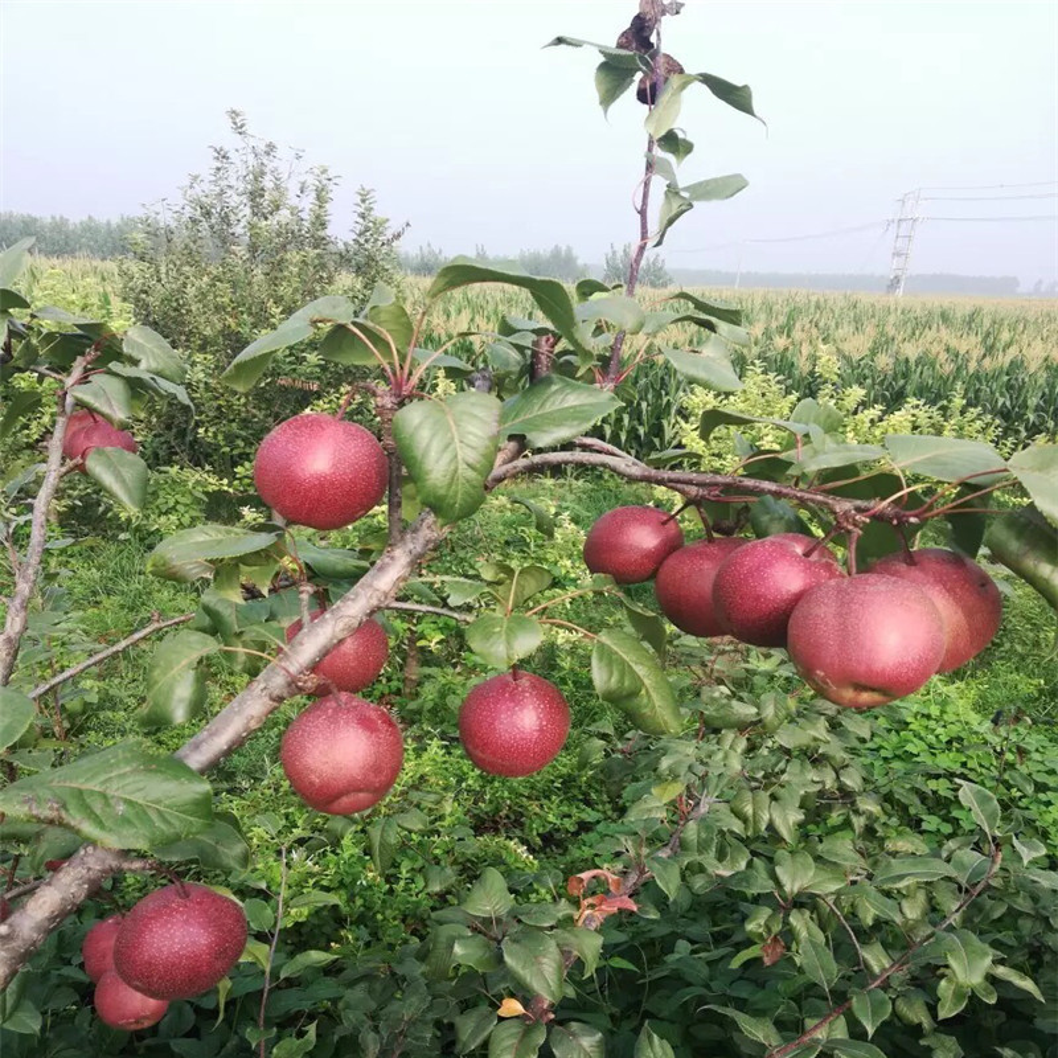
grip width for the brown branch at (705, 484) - 1.4 centimeters
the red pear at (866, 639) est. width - 7.7 centimeters
